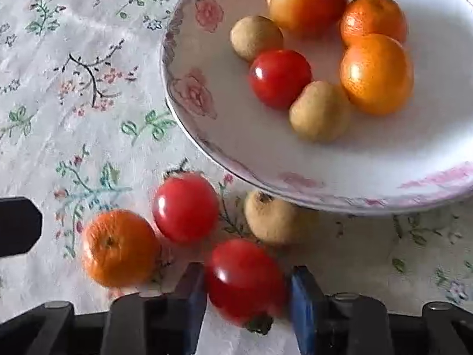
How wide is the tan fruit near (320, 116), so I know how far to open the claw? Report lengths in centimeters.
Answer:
2.4 cm
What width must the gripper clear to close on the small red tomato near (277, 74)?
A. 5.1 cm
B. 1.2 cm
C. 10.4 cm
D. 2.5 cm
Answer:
D
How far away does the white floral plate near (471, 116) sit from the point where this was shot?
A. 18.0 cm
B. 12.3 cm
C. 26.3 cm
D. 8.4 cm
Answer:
A
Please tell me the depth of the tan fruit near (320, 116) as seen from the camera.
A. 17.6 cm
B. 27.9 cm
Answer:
A
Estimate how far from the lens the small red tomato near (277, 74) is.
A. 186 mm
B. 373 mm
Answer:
A
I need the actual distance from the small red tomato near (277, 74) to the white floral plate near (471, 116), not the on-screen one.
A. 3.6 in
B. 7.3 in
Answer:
A
